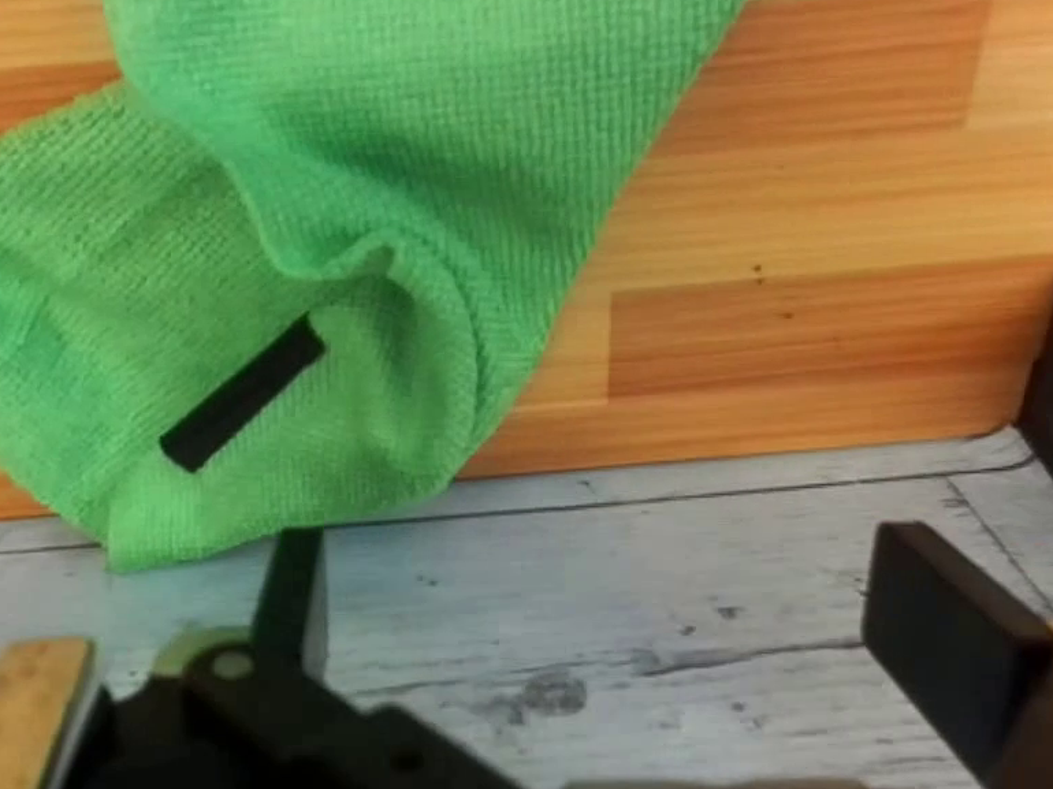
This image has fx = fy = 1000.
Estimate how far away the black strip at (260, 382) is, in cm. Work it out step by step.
Real span ≈ 4.3 cm
Opposite edges: (172, 460), (316, 334)
Apparent span = √((316 − 172)² + (460 − 334)²) = 191 px
Distance = focal length × real span / apparent span = 1000 × 4.3 / 191 = 22.5 cm
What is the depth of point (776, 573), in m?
0.233
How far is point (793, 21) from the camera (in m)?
0.205
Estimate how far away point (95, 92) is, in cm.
20.4
